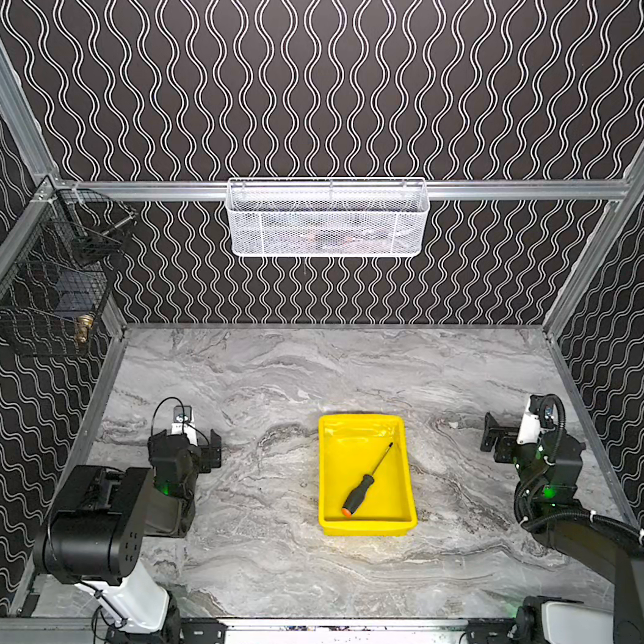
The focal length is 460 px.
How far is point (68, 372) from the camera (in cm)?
103.5
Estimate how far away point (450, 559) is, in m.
0.855
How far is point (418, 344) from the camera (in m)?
1.199
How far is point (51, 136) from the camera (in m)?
0.881
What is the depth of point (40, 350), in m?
0.916
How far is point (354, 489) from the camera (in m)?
0.917
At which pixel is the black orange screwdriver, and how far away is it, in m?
(354, 499), 0.901 m
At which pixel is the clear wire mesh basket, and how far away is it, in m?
(296, 211), 0.608 m
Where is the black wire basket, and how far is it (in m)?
(51, 298), 0.953 m
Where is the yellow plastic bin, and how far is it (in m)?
(365, 483), 0.933 m
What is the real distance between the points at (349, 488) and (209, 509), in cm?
28.5
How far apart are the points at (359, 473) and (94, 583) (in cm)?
55.9
